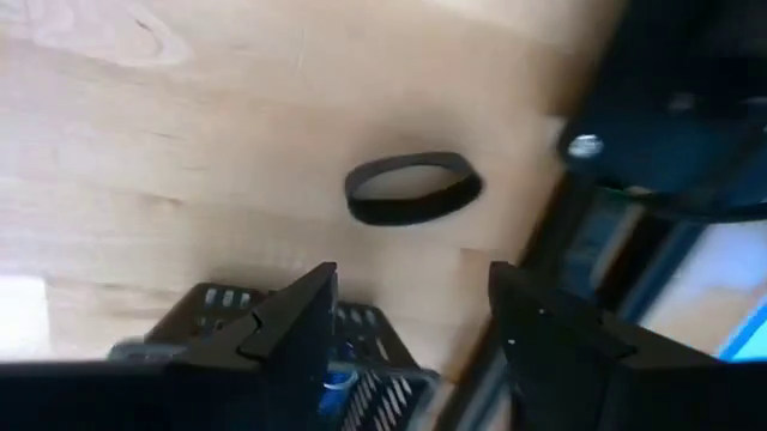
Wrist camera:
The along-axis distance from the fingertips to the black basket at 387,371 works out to 1.7 cm.
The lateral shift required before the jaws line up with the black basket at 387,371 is 0.8 cm to the left.
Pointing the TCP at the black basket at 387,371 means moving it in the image down.
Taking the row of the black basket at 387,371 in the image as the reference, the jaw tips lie above it.
